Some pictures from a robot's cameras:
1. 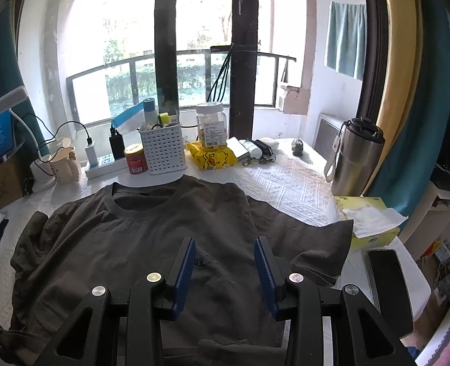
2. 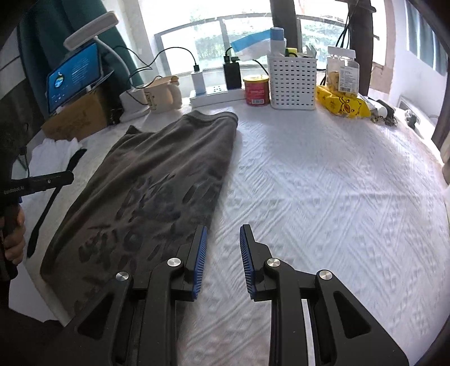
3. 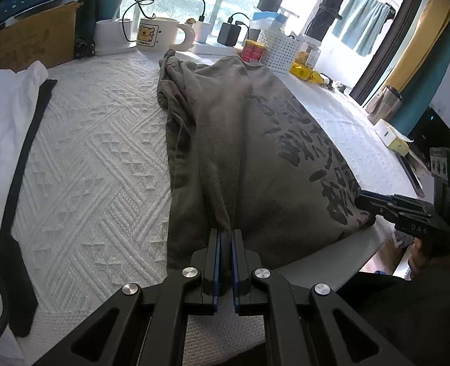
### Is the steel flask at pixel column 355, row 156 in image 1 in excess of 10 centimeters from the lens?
yes

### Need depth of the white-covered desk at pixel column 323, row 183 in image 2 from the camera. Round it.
19 centimeters

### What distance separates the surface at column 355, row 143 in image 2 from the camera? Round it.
22 centimeters

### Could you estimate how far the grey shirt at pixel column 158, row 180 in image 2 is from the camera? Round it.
21 centimeters

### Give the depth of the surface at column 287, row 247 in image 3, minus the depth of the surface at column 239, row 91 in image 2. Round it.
-25 centimeters

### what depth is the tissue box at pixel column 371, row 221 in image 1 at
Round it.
23 centimeters

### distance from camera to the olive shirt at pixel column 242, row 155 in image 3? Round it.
15 centimeters

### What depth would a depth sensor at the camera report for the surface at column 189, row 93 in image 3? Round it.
20 centimeters

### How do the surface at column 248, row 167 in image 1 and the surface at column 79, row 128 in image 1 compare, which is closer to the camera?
the surface at column 248, row 167 in image 1

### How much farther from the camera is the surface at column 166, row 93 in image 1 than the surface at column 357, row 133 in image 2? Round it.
27 centimeters

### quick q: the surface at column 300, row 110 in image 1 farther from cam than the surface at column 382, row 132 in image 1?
yes

